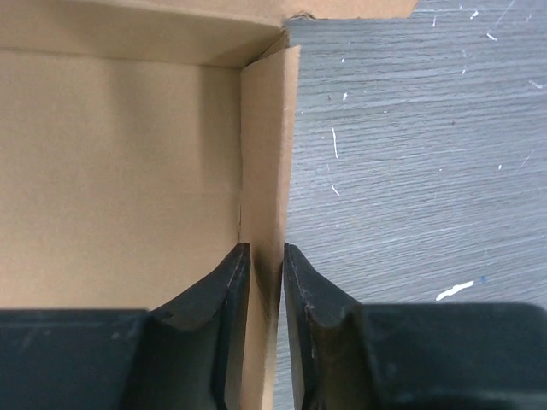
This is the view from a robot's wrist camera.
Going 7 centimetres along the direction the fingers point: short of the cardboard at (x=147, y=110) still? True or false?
False.
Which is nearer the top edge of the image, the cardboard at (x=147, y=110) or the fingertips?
The cardboard at (x=147, y=110) is closer to the top edge than the fingertips.
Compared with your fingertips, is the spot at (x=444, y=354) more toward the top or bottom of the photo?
The spot at (x=444, y=354) is closer to the bottom edge than the fingertips.
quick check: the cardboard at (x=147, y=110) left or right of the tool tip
Looks like left.
